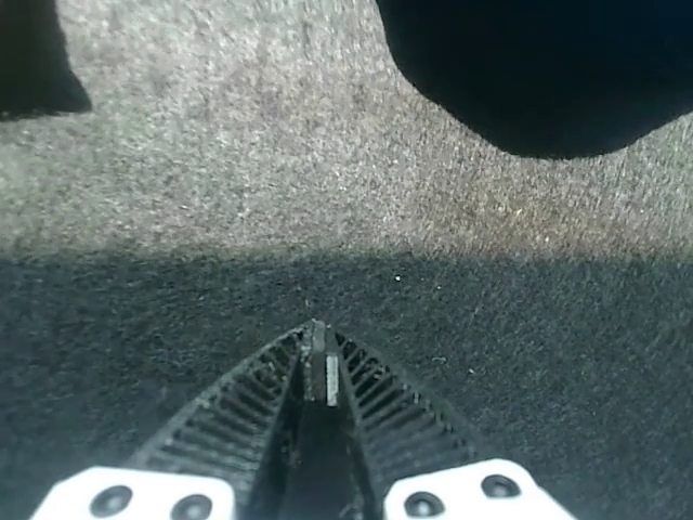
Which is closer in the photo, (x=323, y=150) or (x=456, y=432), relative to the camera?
(x=456, y=432)

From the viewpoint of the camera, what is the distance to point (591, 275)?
0.486ft

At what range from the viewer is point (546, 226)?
0.147 meters

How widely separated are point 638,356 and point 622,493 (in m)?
0.041

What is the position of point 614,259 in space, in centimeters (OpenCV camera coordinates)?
(8.2, 0.2, 14.9)

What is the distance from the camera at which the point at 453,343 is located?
0.465 ft

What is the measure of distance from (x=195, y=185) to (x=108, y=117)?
0.028m

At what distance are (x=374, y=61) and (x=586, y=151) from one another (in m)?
0.069

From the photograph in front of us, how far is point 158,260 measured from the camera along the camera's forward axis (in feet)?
0.433

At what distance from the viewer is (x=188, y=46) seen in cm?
13.4

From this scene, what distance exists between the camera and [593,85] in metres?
0.150

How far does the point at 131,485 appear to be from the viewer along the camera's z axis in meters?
0.074

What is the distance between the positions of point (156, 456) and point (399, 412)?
0.045 m

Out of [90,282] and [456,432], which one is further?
[90,282]

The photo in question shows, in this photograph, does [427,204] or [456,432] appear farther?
[427,204]

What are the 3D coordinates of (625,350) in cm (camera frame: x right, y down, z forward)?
(8.5, 2.9, 14.9)

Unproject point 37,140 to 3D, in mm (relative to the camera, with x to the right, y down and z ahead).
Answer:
(-79, -30, 129)

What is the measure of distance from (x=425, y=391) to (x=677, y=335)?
99 mm

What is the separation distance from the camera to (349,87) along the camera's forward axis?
0.139 m

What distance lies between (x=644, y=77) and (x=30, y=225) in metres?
0.182

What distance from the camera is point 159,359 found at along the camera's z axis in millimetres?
132
